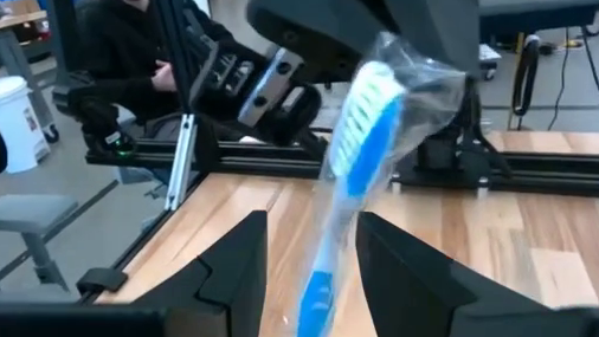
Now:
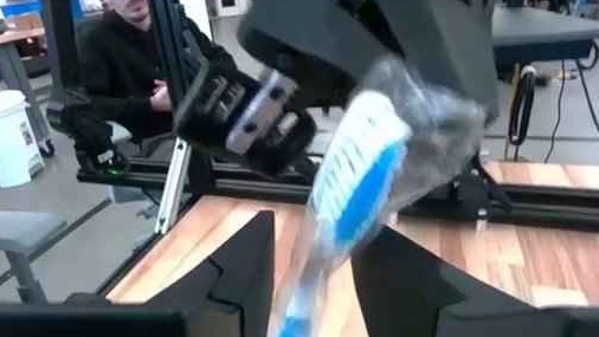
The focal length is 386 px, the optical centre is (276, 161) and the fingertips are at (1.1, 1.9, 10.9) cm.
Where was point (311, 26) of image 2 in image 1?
[314, 4]
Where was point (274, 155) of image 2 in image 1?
[286, 129]
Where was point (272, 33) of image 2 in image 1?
[279, 12]
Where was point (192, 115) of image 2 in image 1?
[205, 90]
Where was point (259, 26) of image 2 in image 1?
[267, 5]
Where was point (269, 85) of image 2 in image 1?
[276, 61]
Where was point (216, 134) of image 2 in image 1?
[228, 108]
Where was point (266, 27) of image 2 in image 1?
[273, 6]
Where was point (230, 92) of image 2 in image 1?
[239, 68]
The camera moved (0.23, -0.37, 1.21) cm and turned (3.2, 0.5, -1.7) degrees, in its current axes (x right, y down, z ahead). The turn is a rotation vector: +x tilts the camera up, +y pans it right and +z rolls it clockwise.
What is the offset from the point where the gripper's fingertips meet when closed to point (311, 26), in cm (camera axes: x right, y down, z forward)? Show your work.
Same point in image 1: (314, 4)
Lens distortion: small
Corrected for the turn = (314, 4) rotated by (-3.2, -0.5, 1.7) degrees = (314, 30)
Parallax in y = 30 - 26 = 4 px, too small to triangulate
Depth by eye ~ 11.3 cm
Right of the camera = (x - centre x) * depth / focal length = (311 - 276) * 11.3 / 386 = 1.0 cm
Down from the camera = (y - centre y) * depth / focal length = (26 - 161) * 11.3 / 386 = -4.0 cm
From the fingertips = (right, down, depth) - fingertips = (1.0, -4.0, 11.3) - (1.1, 1.9, 10.9) = (-0.1, -5.9, 0.4) cm
Between the fingers? no
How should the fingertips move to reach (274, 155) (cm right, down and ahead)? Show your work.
Same point in image 1: (286, 129)
Lens distortion: small
Corrected for the turn = (286, 129) rotated by (-3.2, -0.5, 1.7) degrees = (283, 151)
Parallax in x = 283 - 274 = 9 px, too small to triangulate
Depth by eye ~ 18.2 cm
Right of the camera = (x - centre x) * depth / focal length = (274 - 276) * 18.2 / 386 = -0.1 cm
Down from the camera = (y - centre y) * depth / focal length = (155 - 161) * 18.2 / 386 = -0.3 cm
From the fingertips = (right, down, depth) - fingertips = (-0.1, -0.3, 18.2) - (1.1, 1.9, 10.9) = (-1.2, -2.2, 7.3) cm
Between the fingers? no
